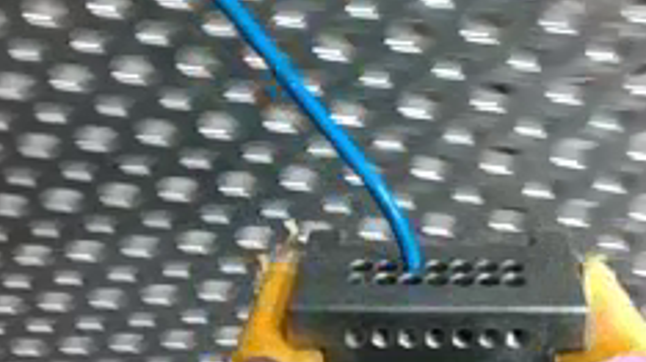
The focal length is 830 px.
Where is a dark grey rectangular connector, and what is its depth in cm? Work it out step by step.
Pixel: (473, 316)
Edges: (291, 302), (583, 302)
Size in the image = 583 - 291 = 292 px
Actual size ≈ 4.1 cm
Depth = focal length * actual size / size in the image = 830 * 4.1 / 292 = 11.7 cm
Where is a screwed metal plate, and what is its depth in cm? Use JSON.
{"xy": [641, 23], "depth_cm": 20.7}
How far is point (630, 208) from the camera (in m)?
0.236
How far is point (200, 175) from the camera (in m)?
0.252
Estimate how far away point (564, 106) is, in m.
0.222
